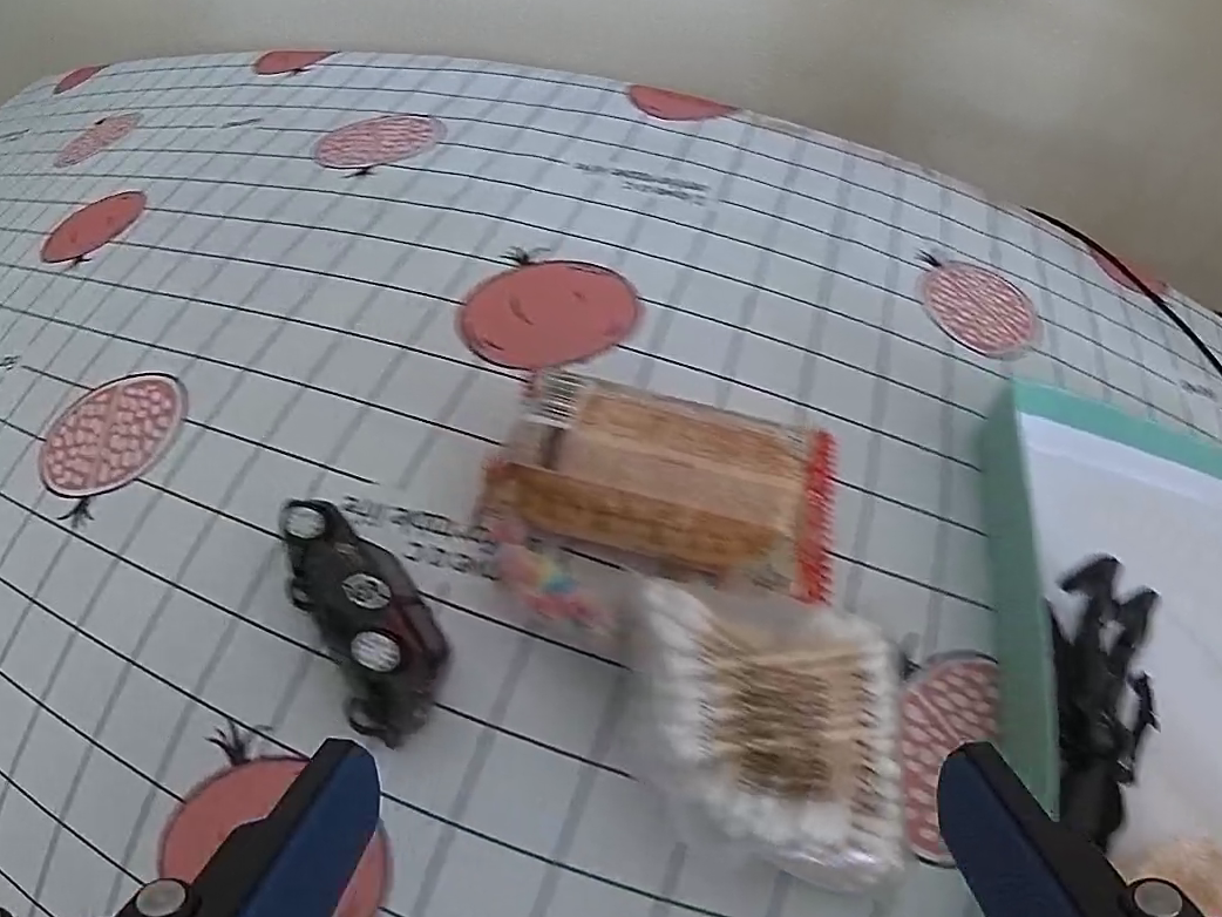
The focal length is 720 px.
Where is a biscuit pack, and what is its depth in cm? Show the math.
Location: (658, 495)
Opposite edges: (499, 448), (830, 522)
Span in pixels = √((830 − 499)² + (522 − 448)²) = 339 px
True span ≈ 9.5 cm
Distance = focal length × true span / span in pixels = 720 × 9.5 / 339 = 20.2 cm
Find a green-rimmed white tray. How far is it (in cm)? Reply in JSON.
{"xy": [1010, 636], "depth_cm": 20.6}
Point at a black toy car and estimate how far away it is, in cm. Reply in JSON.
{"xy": [365, 618], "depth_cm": 16.8}
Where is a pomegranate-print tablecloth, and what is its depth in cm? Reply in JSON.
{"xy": [72, 331], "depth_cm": 24.5}
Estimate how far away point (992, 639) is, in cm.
21.9
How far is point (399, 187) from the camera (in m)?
0.30
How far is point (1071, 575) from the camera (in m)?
0.21
